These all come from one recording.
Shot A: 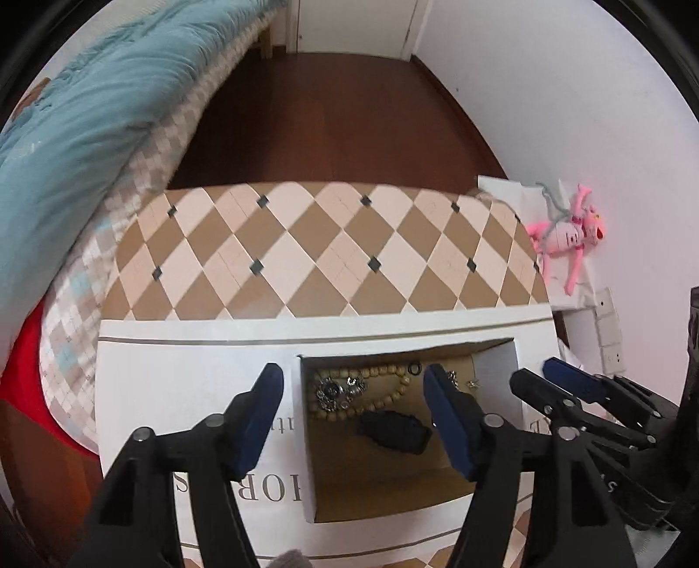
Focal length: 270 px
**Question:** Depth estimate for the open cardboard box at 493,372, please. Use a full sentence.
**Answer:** The open cardboard box at 493,372 appears at a camera distance of 8.6 in.

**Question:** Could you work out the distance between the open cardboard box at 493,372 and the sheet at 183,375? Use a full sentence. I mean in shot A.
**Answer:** Measured in 3D, the distance from the open cardboard box at 493,372 to the sheet at 183,375 is 11.5 in.

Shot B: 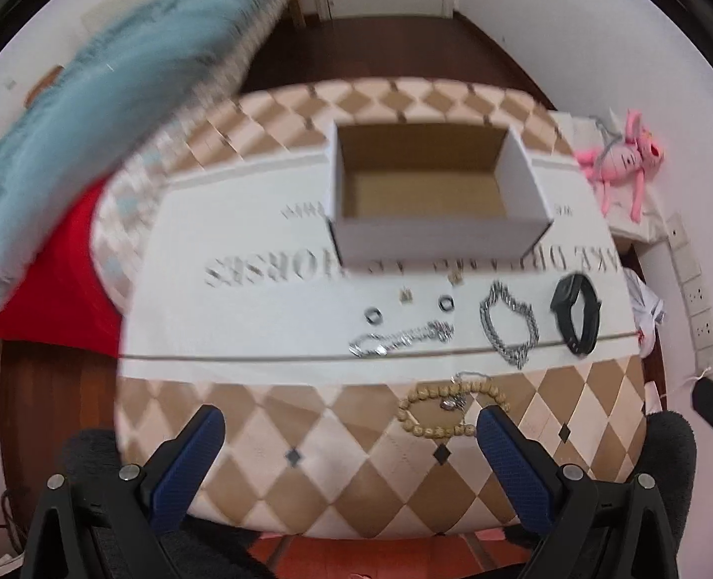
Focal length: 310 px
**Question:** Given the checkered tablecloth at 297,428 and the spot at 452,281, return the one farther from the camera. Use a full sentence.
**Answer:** Comparing how far the checkered tablecloth at 297,428 and the spot at 452,281 are from the camera, the farther is the spot at 452,281.

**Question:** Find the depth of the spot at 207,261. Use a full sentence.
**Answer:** Looking through the camera, the spot at 207,261 is about 11.6 in away.

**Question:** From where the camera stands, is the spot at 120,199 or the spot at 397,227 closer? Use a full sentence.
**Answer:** Between the spot at 120,199 and the spot at 397,227, the one closer to the camera is the spot at 397,227.

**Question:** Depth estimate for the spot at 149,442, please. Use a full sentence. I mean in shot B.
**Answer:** In camera coordinates, the spot at 149,442 has a depth of 8.8 in.

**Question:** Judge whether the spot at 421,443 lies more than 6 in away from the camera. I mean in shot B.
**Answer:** yes

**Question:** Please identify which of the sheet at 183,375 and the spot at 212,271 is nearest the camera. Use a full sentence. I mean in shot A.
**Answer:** Checking the sheet at 183,375 against the spot at 212,271, the one with less depth is the sheet at 183,375.

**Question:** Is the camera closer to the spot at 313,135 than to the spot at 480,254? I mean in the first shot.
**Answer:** no

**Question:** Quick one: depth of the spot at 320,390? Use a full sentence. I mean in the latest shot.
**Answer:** The spot at 320,390 lies at roughly 9.4 in from the camera.

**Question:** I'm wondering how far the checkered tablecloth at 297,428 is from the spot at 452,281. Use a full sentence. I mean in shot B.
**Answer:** The 3D distance between the spot at 452,281 and the checkered tablecloth at 297,428 comes to 7.3 in.

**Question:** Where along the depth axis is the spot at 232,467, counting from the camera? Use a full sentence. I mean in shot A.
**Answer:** The camera's distance to the spot at 232,467 comes out to 2.5 in.

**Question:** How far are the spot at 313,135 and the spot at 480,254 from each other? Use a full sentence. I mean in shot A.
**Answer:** The spot at 313,135 and the spot at 480,254 are 37.9 in apart.

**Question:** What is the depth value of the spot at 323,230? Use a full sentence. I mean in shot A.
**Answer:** The spot at 323,230 sits 11.1 in from the camera.

